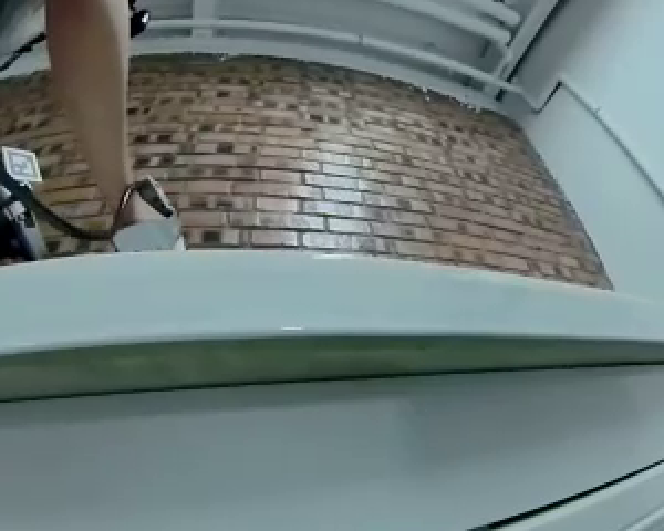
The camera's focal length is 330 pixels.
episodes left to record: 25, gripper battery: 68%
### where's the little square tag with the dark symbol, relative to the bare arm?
The square tag is to the left of the bare arm.

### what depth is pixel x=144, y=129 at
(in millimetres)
About 1112 millimetres.

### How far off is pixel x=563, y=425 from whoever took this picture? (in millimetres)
The camera is 167 millimetres from pixel x=563, y=425.

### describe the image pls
A tilted wide-angle view past a pale ledge shows a brown brick surface, white pipes and a person's bare limb at the upper left.

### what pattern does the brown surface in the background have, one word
Brick

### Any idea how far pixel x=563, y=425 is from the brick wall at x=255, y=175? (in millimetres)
1000 millimetres

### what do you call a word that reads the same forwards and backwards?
It's called a palindrome.

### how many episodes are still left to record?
25 episodes

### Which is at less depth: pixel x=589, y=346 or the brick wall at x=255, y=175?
That's pixel x=589, y=346.

